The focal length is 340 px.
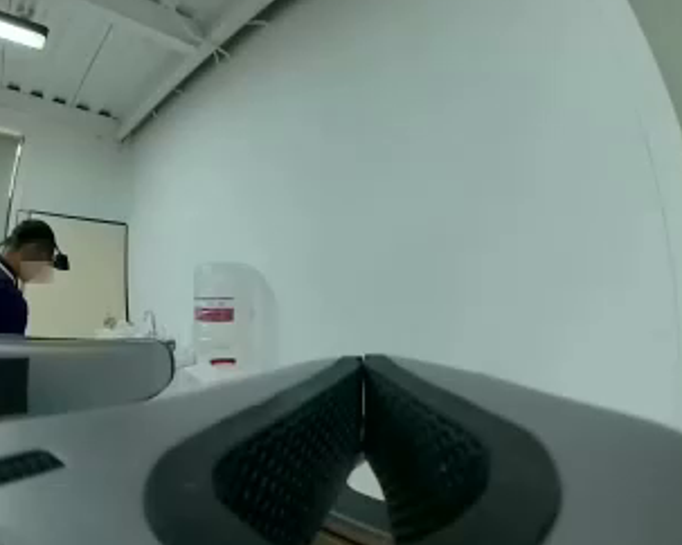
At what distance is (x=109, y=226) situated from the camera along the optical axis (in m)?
3.042

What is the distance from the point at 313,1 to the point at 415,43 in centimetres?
77.0

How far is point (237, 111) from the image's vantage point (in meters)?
1.735

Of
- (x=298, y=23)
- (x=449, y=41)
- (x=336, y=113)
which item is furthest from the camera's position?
(x=298, y=23)

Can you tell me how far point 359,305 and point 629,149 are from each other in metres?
0.899

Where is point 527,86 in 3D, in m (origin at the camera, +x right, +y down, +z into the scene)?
(0.509, -0.477, 0.739)

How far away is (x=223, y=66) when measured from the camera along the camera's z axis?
1913mm

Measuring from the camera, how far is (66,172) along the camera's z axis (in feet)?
9.367

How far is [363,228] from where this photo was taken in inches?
44.71

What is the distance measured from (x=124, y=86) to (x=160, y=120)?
0.483m

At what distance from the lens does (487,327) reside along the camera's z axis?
2.854 feet

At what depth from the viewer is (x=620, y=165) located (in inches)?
24.21

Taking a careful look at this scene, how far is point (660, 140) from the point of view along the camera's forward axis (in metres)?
0.542

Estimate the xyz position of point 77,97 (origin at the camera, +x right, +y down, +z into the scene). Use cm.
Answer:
(-272.7, -159.1, 265.5)

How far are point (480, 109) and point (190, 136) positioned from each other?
205.9 centimetres

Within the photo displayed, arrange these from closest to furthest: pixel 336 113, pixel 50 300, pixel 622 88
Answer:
pixel 622 88, pixel 336 113, pixel 50 300

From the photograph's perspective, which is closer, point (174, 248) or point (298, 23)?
point (298, 23)

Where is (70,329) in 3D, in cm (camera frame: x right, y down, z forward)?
(-247.1, 65.2, 278.2)

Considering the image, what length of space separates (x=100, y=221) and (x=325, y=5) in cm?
299.1

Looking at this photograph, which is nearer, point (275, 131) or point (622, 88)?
point (622, 88)

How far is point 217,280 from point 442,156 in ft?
3.359

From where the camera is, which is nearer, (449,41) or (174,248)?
(449,41)

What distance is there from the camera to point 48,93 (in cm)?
252.4
